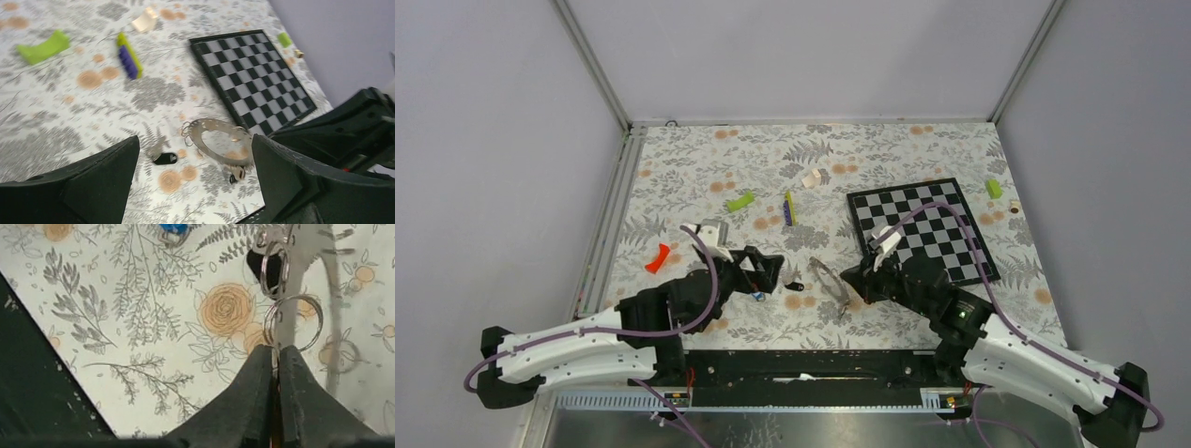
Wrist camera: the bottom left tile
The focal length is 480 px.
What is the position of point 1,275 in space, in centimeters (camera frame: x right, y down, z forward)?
(-16.2, -5.2, 43.1)

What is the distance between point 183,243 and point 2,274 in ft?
0.54

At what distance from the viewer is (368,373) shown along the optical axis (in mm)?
289

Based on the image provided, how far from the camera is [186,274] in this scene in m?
0.36

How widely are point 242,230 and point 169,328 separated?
0.09m

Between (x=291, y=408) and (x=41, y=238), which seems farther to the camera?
(x=41, y=238)

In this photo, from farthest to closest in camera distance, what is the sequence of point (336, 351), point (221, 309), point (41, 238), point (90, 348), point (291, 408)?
point (41, 238) > point (90, 348) > point (221, 309) > point (336, 351) > point (291, 408)

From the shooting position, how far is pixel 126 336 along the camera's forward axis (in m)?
0.36

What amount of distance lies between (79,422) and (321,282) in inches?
7.66

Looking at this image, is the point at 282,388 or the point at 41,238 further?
the point at 41,238

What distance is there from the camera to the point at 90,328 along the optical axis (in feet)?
1.24

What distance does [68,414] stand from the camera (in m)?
0.36

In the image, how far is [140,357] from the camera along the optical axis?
354 millimetres

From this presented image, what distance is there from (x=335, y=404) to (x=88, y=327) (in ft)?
1.00

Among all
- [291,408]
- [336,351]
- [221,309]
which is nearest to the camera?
[291,408]

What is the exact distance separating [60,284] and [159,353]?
4.32 inches

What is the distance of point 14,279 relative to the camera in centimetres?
42.1

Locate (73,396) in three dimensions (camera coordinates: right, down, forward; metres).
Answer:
(-0.086, 0.042, 0.366)

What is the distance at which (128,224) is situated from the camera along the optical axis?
0.39m

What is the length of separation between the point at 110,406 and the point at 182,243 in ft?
0.42

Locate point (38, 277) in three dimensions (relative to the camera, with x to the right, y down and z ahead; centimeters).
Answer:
(-12.7, -4.8, 41.2)

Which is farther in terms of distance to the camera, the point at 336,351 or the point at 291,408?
the point at 336,351

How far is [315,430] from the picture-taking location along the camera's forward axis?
3.20 inches
